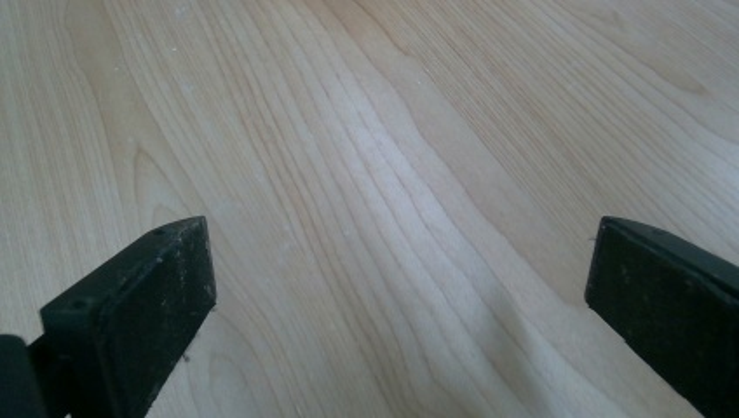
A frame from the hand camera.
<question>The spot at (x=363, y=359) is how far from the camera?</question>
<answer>13.0 centimetres</answer>
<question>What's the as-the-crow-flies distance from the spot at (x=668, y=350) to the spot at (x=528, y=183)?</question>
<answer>8.9 centimetres</answer>
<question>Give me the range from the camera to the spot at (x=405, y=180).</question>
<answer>15.4 centimetres</answer>
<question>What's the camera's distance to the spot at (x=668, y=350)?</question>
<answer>6.9 centimetres</answer>
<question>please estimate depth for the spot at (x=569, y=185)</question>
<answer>14.9 centimetres</answer>
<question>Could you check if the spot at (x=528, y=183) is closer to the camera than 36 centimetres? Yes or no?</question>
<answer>yes</answer>
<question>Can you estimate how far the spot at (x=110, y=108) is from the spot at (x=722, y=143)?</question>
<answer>26.6 centimetres</answer>
